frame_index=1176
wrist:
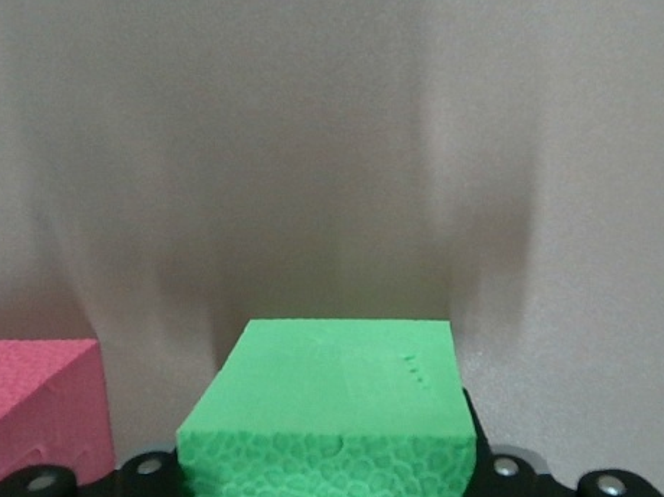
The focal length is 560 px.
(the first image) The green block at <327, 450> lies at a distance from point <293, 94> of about 9.3cm.
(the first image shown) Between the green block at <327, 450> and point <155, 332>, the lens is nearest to the green block at <327, 450>.
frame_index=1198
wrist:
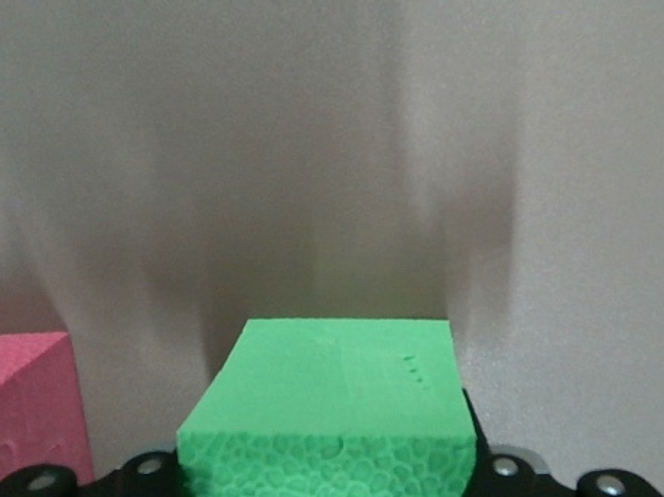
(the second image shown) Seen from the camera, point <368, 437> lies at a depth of 10.6cm.
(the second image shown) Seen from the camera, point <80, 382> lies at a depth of 17.8cm.
